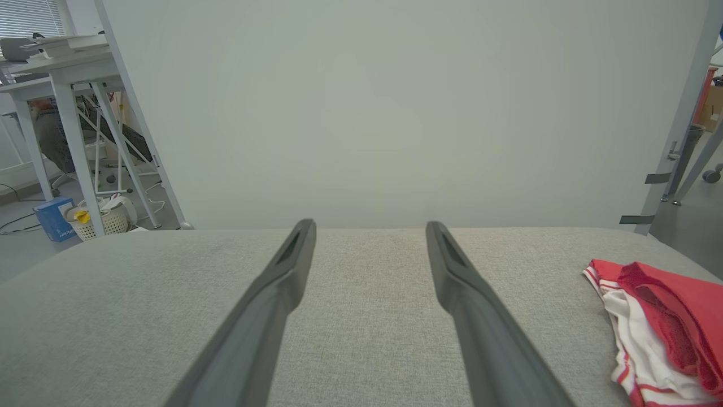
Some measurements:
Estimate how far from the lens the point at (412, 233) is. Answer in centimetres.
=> 42.8
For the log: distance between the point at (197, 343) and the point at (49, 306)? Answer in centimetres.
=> 24.8
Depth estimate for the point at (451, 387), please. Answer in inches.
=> 8.2
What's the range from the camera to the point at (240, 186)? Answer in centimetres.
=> 70.7
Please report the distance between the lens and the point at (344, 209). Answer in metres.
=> 0.670
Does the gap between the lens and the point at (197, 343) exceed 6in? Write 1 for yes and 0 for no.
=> 1
